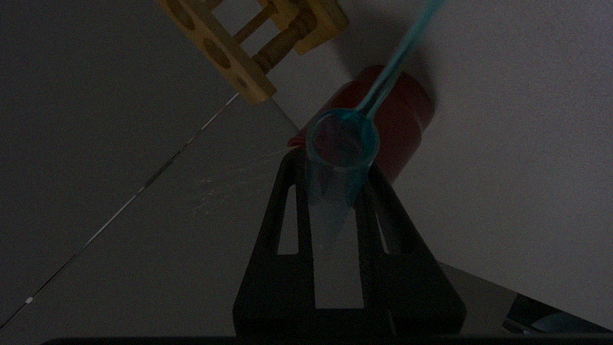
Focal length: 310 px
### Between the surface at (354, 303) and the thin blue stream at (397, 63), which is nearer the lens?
The thin blue stream at (397, 63).

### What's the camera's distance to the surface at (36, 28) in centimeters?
31.2 cm.

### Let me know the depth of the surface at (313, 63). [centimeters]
29.6 cm.

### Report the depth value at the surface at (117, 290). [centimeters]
37.4 cm.

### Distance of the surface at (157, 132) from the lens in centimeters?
37.2 cm.

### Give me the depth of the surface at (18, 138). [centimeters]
31.7 cm.

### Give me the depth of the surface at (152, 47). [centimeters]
35.8 cm.

